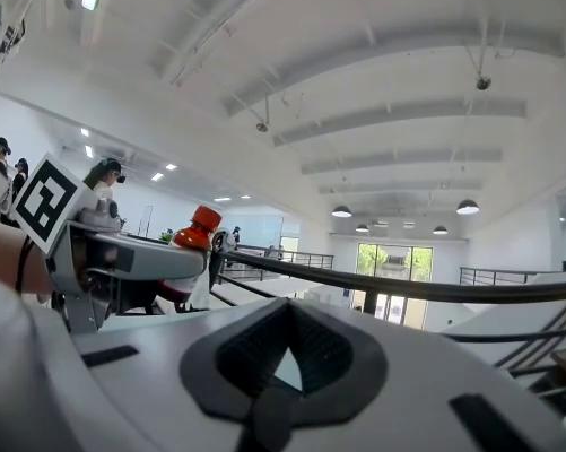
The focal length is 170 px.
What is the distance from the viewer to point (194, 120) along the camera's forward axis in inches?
115.45

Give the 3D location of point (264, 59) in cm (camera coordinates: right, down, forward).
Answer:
(-32.0, -247.4, 190.7)

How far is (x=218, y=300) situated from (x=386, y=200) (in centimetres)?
587.0

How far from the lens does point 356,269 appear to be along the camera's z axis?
5865 millimetres

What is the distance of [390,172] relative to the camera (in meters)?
4.114

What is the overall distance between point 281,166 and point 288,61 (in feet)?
9.411

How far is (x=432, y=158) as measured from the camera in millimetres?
3079

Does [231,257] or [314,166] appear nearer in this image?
[231,257]

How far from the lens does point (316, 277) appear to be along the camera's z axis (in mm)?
873

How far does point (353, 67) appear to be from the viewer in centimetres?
166.8

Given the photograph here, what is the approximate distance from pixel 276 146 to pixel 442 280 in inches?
274.66

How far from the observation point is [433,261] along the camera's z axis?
465.4 cm

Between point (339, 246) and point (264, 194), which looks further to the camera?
point (339, 246)

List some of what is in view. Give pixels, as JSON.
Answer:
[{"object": "bottle", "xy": [197, 233]}]

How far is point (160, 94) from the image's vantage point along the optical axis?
7.729 feet

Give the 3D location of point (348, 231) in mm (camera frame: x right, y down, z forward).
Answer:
(2459, 208, 6138)

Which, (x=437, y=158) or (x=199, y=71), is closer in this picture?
(x=199, y=71)

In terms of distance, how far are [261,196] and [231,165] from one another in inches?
43.81
